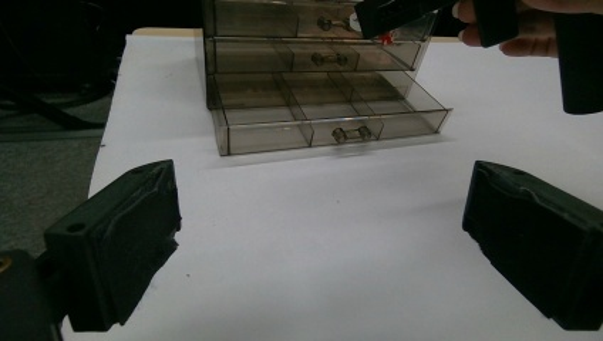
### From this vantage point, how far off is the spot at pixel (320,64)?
30.6 centimetres

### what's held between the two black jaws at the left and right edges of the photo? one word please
nothing

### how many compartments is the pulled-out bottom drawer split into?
it's split into three compartments.

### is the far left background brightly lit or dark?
pretty dark

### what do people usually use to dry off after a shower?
a towel

